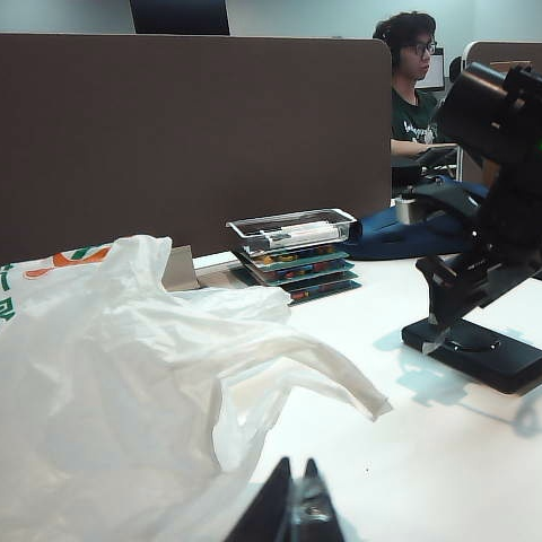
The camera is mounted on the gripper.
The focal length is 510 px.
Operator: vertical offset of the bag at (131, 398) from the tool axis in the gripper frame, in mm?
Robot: The gripper's vertical error to the bag at (131, 398), expressed in its own frame, is 96 mm down.
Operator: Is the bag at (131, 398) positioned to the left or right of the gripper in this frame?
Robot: The lateral correction needed for the bag at (131, 398) is to the left.
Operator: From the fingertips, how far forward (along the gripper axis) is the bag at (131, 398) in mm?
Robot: The axial distance from the jaws to the bag at (131, 398) is 125 mm.
